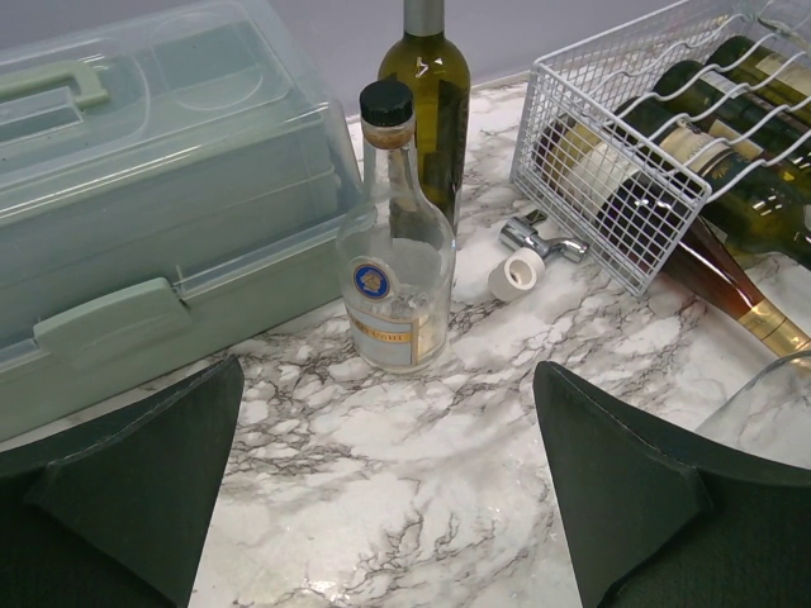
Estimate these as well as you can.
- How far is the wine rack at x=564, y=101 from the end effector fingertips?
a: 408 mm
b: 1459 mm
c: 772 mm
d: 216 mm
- a
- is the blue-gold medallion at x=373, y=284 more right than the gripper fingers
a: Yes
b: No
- b
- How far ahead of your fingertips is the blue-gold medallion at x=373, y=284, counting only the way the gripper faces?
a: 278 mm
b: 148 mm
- b
